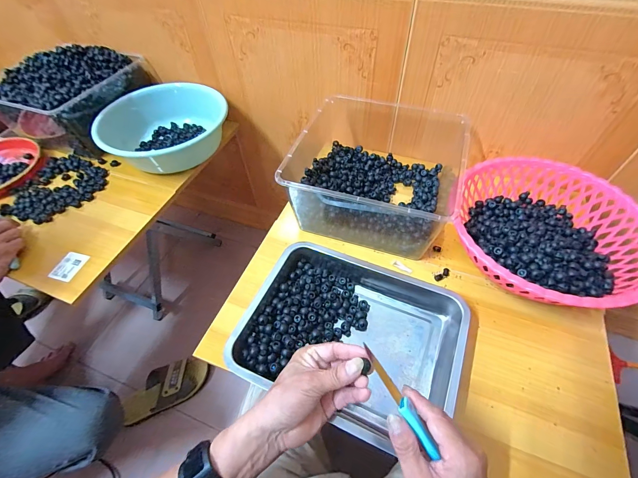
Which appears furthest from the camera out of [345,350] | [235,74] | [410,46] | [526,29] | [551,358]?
[235,74]

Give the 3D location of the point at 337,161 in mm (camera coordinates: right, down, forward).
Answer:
(42, -170, 673)

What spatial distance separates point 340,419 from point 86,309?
1073 mm

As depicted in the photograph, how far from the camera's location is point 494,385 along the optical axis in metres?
0.428

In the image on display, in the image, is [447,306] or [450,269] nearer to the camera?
[447,306]

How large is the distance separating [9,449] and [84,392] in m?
0.119

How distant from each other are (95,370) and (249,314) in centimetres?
91.1

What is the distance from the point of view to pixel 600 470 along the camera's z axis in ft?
1.187

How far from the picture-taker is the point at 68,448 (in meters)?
0.536

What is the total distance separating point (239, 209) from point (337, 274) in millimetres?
764

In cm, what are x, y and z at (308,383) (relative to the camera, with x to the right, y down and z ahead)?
(-1.0, 15.2, 31.4)

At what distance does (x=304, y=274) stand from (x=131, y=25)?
2.596 feet

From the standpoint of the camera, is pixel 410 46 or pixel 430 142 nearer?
pixel 410 46

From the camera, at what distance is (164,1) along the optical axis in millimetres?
698

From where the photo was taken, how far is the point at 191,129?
2.775 ft

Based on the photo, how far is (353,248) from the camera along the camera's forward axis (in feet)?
1.919

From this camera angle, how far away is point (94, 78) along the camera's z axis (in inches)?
31.65

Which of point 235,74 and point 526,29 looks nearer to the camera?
point 526,29

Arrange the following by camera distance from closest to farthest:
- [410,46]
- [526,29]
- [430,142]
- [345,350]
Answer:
[345,350], [526,29], [410,46], [430,142]

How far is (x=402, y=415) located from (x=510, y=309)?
1.043 ft

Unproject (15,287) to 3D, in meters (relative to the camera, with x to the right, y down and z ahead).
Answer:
(-1.042, 0.169, 1.044)

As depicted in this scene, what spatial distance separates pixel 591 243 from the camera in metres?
0.514

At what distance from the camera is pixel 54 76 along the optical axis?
0.789 metres
